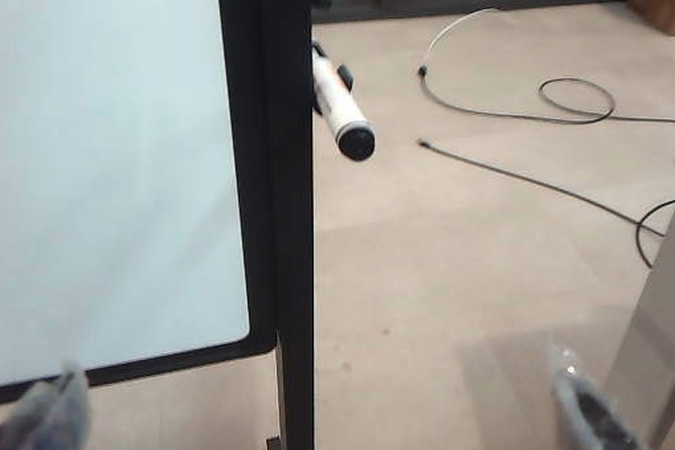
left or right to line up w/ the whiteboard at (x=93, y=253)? left
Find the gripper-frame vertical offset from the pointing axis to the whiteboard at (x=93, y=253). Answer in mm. down: 121
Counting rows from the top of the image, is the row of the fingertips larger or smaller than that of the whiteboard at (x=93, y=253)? larger
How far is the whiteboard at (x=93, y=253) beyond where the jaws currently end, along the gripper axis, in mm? 164
